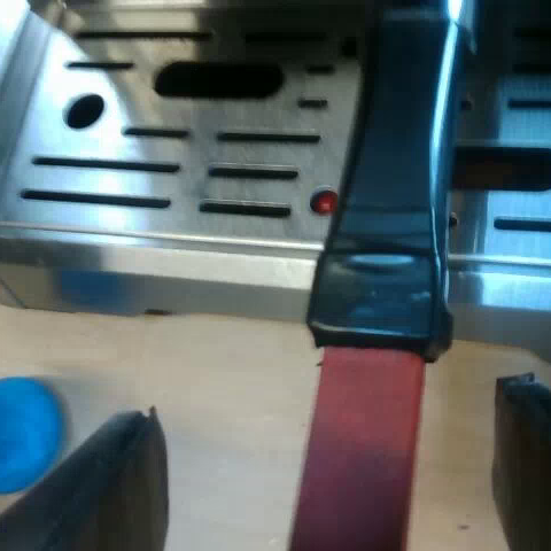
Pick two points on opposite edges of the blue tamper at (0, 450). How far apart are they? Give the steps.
Real span: about 4.9 cm
Endpoints: (0, 378), (0, 494)
Apparent span = 494 - 378 = 116 px
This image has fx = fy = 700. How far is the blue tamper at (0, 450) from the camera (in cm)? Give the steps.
Depth = focal length * real span / apparent span = 700 * 4.9 / 116 = 29.6 cm
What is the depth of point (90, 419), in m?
0.311
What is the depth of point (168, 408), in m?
0.304
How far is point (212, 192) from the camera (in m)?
0.269
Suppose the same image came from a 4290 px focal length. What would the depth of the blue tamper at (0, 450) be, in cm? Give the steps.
Depth = focal length * real span / apparent span = 4290 * 4.9 / 116 = 181.2 cm
